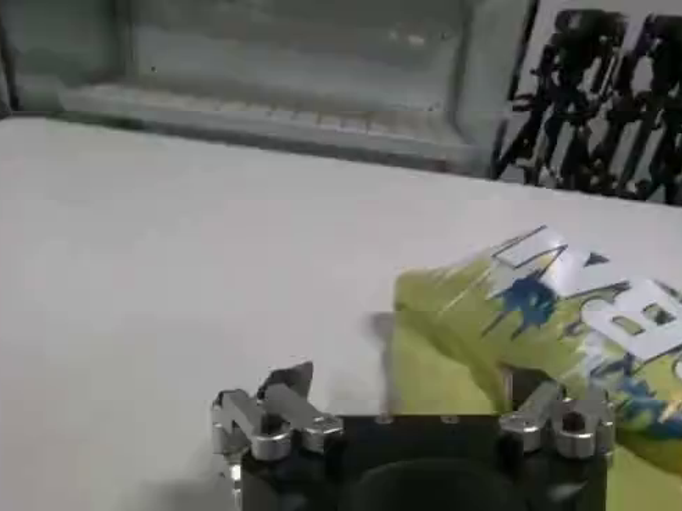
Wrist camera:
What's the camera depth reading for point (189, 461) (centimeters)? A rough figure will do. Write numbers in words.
Nineteen centimetres.
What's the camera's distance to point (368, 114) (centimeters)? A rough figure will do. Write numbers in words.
One hundred twenty centimetres.
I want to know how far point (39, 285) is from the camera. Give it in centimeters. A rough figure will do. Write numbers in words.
Twenty-nine centimetres.
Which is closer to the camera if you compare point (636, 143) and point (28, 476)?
Point (28, 476).
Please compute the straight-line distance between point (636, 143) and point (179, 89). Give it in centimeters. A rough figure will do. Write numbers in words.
One hundred twenty centimetres.
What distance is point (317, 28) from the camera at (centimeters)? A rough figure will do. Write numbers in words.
One hundred twenty-six centimetres.
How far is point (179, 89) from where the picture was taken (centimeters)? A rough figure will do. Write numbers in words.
One hundred seventeen centimetres.
